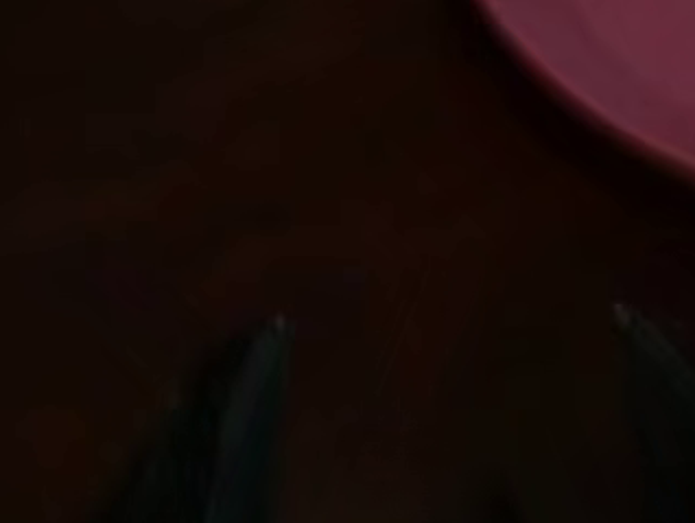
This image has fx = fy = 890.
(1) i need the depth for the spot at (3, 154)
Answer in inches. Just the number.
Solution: 8.3
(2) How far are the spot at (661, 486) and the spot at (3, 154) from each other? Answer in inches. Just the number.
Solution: 6.8
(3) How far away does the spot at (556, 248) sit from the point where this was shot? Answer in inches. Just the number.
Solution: 7.8
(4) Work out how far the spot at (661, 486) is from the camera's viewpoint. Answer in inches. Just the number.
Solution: 3.5
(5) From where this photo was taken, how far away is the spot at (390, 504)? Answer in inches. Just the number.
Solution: 6.2
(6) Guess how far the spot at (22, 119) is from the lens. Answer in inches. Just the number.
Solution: 8.6
